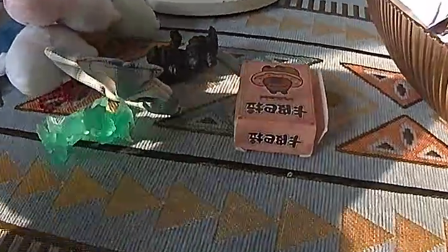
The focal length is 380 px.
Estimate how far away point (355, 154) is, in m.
0.197
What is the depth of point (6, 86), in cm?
22.7
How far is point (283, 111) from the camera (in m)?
0.187
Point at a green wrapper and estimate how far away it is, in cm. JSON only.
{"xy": [87, 127], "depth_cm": 17.6}
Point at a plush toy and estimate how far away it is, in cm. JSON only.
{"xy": [59, 34], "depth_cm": 20.9}
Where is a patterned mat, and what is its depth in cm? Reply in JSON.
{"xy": [245, 213], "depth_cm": 16.8}
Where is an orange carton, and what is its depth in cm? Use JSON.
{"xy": [282, 108], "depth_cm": 18.8}
